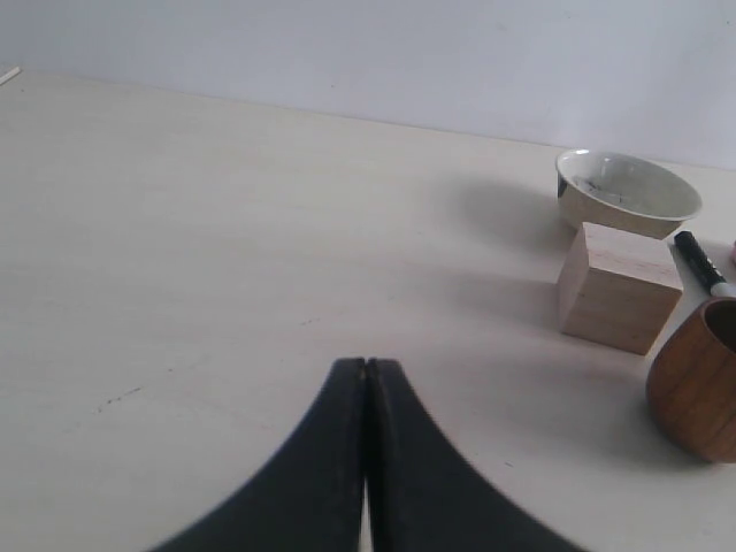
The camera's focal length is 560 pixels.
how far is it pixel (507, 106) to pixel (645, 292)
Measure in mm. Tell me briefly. Roughly 355 mm in a straight line.
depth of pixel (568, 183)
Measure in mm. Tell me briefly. Close to 485 mm.
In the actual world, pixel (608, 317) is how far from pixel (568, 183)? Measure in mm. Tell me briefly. I get 144 mm.
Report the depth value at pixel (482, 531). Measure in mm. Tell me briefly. The camera is 62 mm from pixel (482, 531).
